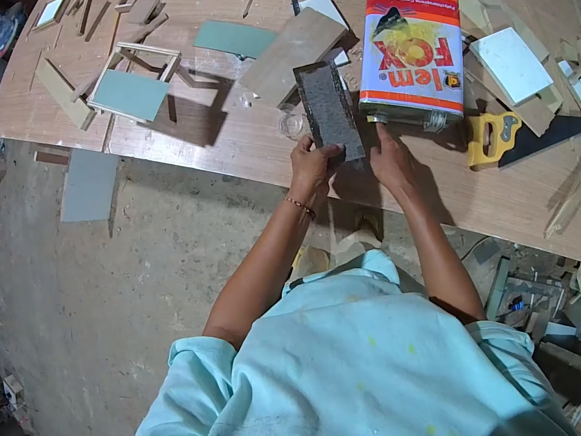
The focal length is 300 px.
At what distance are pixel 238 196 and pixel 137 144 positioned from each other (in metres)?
0.762

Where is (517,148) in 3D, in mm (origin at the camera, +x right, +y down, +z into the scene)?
(451, -144, 472)

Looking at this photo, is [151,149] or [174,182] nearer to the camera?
[151,149]

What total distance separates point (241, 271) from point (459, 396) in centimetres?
27.5

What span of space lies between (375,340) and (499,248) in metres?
1.347

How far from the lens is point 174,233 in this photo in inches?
54.06

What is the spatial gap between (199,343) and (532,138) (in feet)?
2.251

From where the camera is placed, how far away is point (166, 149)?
0.568 m

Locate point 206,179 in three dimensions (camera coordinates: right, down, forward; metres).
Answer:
(-0.384, -0.172, 1.337)

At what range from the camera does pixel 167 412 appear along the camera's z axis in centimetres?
19.7

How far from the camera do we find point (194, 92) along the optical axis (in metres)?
0.564

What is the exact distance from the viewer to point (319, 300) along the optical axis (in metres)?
0.348

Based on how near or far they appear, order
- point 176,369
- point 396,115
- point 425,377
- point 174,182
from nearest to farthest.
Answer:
point 425,377 < point 176,369 < point 396,115 < point 174,182

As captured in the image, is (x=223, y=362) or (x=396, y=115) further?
(x=396, y=115)

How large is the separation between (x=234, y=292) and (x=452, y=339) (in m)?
0.248

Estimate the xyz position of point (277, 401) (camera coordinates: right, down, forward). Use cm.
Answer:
(-1.3, 14.3, 20.6)

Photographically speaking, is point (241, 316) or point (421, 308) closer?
point (421, 308)

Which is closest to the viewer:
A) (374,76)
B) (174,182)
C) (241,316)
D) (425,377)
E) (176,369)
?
(425,377)

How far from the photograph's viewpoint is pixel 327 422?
189mm

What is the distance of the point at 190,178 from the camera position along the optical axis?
4.415 feet

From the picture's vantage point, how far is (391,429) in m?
0.173

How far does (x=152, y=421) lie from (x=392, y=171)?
42.0 centimetres

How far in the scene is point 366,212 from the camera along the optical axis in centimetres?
123.7
